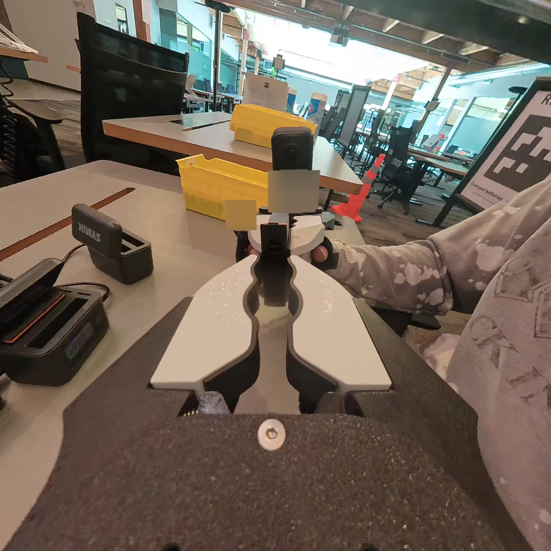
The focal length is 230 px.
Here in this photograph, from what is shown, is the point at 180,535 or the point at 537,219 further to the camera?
the point at 537,219

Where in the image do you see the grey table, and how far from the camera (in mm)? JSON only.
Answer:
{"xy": [184, 253], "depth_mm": 398}

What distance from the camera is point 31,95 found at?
167.31 inches

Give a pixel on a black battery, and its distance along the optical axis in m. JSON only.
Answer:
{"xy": [273, 238], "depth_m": 0.128}

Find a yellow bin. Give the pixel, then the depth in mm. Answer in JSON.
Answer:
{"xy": [214, 188], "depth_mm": 476}

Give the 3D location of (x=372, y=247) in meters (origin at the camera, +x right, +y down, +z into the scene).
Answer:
(0.151, -0.044, 0.360)

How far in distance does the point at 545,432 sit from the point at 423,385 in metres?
0.238

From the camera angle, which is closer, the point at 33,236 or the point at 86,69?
the point at 33,236

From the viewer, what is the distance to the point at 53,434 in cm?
17.9

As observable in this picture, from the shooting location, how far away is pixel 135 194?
53.6 centimetres

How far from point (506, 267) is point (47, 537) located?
36.6 centimetres

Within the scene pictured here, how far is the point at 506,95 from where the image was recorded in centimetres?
478.5

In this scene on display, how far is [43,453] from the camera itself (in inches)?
6.70

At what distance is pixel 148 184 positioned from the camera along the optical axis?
0.596 metres

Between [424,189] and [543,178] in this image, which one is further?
[424,189]

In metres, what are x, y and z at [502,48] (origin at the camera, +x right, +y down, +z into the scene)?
(3.699, -3.704, 3.764)

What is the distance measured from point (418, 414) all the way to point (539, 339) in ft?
0.844

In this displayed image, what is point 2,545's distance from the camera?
5.37 inches

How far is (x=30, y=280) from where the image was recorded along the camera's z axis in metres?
0.183

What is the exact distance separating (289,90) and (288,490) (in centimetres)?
168.7
